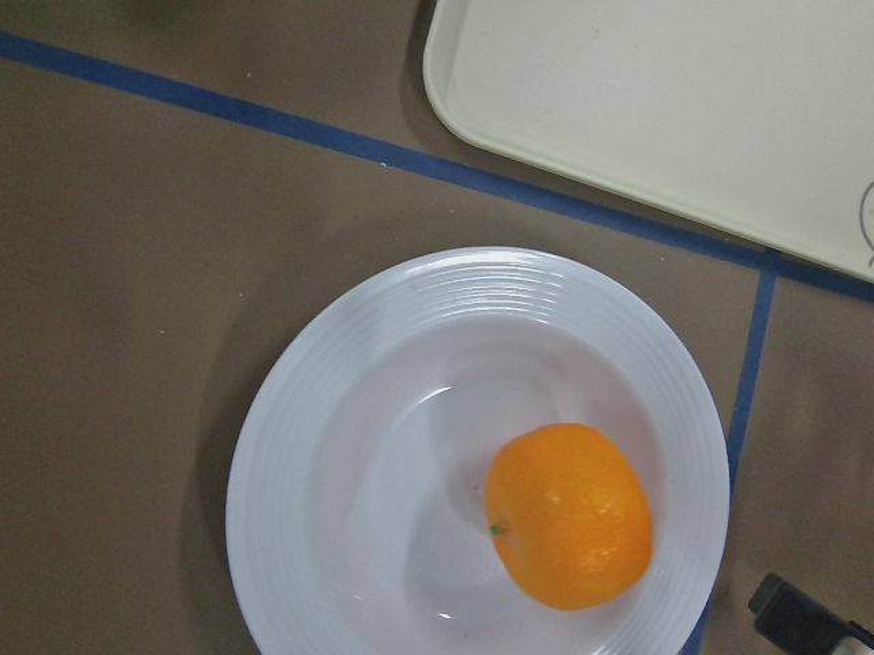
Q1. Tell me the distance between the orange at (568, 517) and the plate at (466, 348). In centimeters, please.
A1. 8.2 centimeters.

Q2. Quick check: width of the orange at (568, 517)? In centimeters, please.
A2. 6.6 centimeters.

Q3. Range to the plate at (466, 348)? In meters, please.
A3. 0.280 meters.

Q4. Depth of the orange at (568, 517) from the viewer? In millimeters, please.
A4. 248 millimeters.

